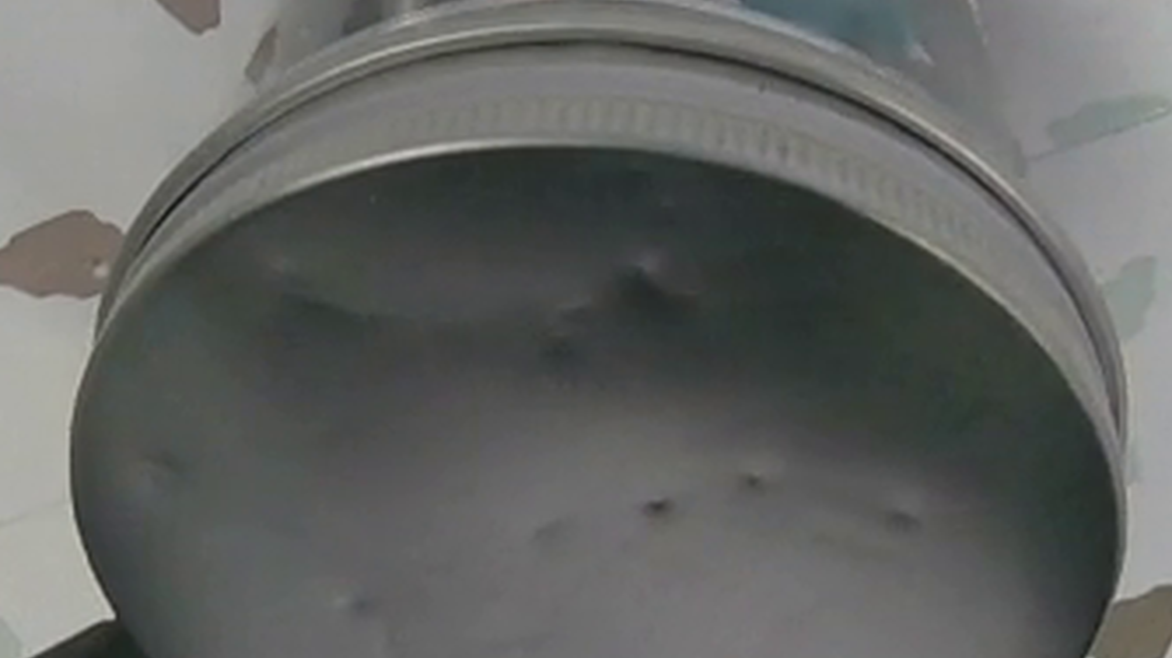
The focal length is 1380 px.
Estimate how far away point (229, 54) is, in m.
0.152
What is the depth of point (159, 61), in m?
0.152
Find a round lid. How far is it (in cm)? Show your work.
Location: (599, 442)
Edge pixels: (75, 449), (1114, 449)
Size in the image = 1114 − 75 = 1039 px
Physical size ≈ 7.5 cm
Distance = focal length × physical size ÷ size in the image = 1380 × 7.5 ÷ 1039 = 10.0 cm
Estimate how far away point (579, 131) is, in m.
0.082
